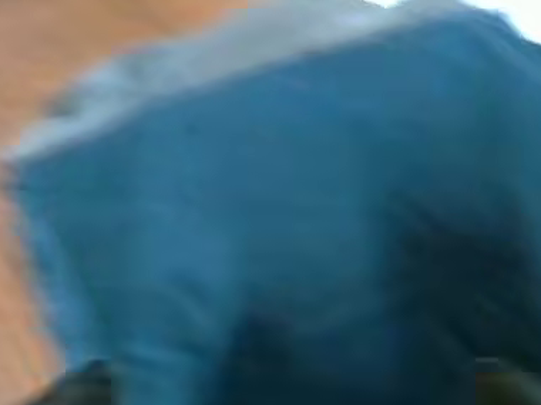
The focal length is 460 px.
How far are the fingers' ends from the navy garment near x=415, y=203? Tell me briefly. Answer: 12.9 cm from the fingertips.
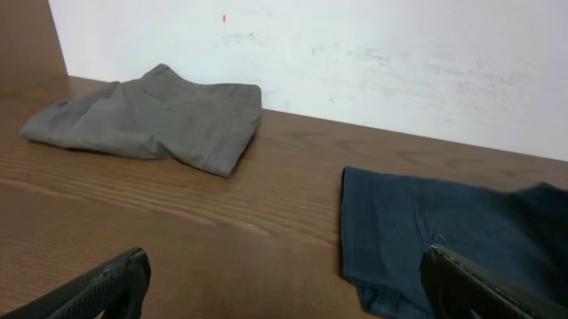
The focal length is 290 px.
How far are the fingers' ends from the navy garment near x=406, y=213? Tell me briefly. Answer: 31.0 cm from the fingertips.
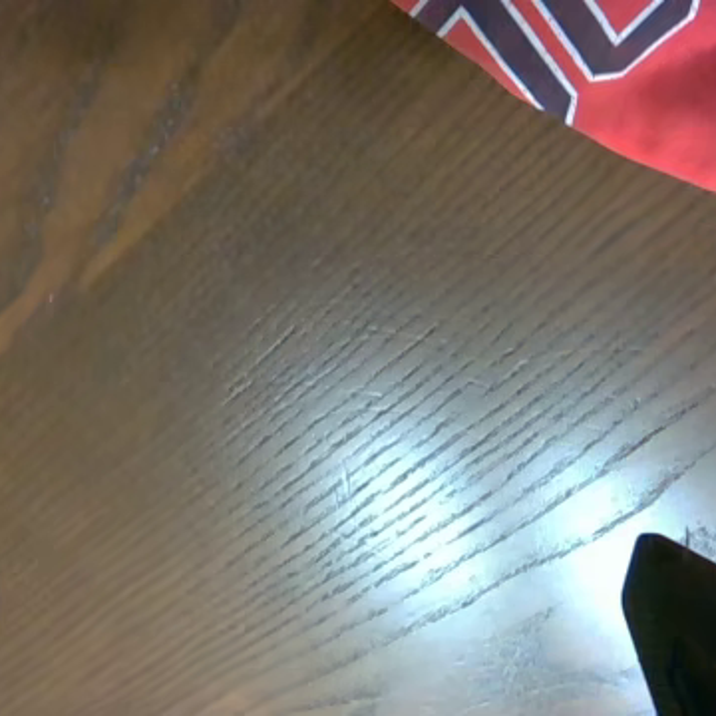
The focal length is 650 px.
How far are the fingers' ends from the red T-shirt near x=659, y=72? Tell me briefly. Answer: 14.7 cm from the fingertips.
